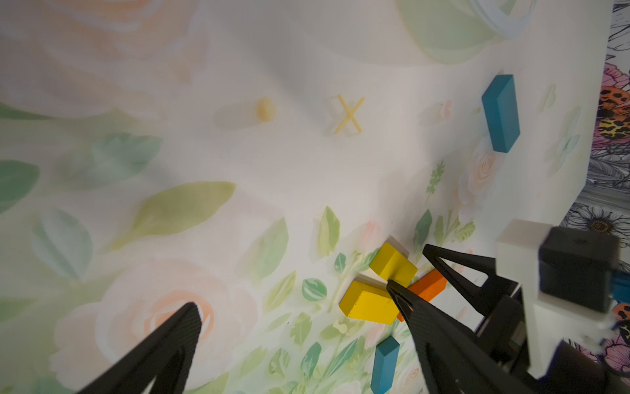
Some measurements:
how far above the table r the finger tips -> ~0.069 m
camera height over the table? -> ~0.129 m
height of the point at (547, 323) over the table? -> ~0.114 m
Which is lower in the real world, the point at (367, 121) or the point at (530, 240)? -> the point at (367, 121)
